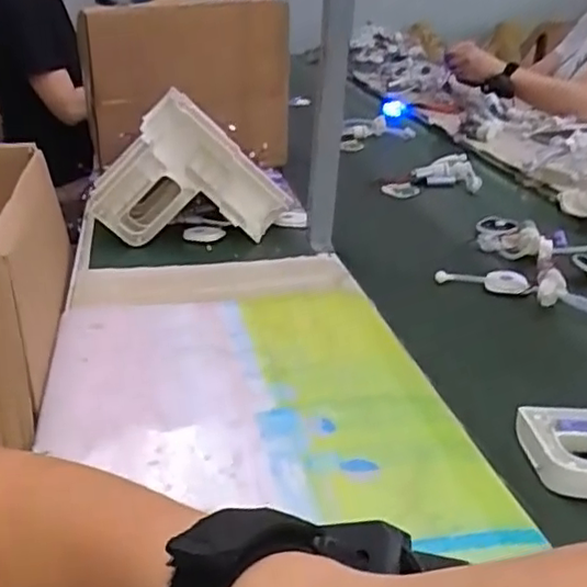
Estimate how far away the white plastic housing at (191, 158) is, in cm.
93.3
